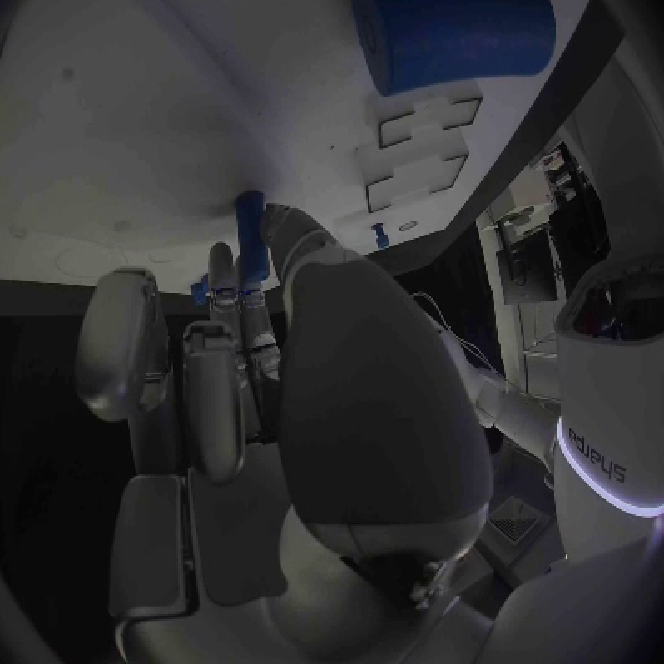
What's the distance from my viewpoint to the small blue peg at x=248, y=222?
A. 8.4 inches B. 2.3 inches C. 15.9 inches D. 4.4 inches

D.

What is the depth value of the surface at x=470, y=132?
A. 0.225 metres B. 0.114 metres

B.

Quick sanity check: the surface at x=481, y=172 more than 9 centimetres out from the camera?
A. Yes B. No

A.

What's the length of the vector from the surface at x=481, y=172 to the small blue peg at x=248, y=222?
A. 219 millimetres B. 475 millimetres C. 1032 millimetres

A.

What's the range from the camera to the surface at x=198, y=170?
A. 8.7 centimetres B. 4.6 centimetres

A.

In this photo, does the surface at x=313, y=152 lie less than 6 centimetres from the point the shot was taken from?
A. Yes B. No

B.

